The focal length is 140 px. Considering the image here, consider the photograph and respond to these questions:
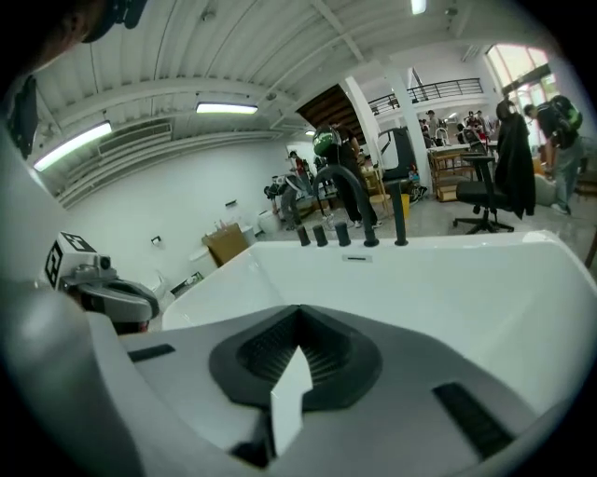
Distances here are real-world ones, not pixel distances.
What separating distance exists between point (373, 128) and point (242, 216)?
12.571 feet

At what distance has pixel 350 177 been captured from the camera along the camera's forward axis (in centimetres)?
38.6

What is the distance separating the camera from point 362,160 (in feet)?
9.338

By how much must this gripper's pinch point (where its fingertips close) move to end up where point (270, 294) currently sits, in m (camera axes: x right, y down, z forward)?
(-0.171, 0.325, 0.752)

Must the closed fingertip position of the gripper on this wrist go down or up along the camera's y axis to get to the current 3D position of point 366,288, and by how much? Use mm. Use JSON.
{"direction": "down", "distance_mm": 132}

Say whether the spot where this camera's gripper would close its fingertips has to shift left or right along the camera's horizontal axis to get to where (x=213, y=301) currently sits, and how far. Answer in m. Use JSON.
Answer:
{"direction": "left", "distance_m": 0.452}

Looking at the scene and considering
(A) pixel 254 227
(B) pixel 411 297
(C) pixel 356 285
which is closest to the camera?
(B) pixel 411 297

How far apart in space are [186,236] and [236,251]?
1150 mm

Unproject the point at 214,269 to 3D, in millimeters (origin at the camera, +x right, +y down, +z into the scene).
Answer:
(-1357, 545, 2065)

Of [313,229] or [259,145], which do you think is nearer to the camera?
[313,229]

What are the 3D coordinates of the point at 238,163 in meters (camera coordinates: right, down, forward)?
(-1.466, -1.794, 3.110)

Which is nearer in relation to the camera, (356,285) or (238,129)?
(356,285)

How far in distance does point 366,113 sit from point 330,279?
3821mm

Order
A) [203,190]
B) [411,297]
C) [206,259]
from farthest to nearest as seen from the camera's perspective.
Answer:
[203,190]
[206,259]
[411,297]

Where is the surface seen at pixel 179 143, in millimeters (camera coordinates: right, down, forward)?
(-2151, -1699, 1835)

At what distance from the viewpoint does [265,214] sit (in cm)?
328.9

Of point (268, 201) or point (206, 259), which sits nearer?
point (206, 259)

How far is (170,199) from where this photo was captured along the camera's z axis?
2094 millimetres

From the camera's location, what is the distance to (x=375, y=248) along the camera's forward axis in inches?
16.55

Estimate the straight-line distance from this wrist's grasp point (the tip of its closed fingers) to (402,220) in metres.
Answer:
0.411

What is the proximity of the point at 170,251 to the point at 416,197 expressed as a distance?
4.309m

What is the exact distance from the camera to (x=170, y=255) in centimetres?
207.5

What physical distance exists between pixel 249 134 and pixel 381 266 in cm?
383.6

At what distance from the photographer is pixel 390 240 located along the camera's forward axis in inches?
16.49

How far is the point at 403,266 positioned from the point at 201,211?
320.5 centimetres

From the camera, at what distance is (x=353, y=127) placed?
3.094 meters

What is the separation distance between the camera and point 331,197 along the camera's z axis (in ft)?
9.537
